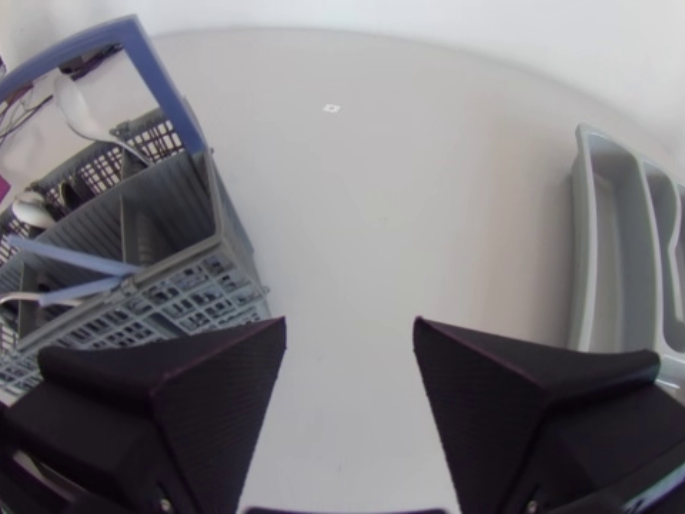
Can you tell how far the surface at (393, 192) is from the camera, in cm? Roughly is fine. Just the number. 30
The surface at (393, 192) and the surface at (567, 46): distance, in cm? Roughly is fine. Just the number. 45
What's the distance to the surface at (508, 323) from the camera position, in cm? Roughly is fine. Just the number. 23
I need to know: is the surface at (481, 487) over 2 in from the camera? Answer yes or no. Yes
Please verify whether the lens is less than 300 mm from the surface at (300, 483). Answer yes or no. Yes
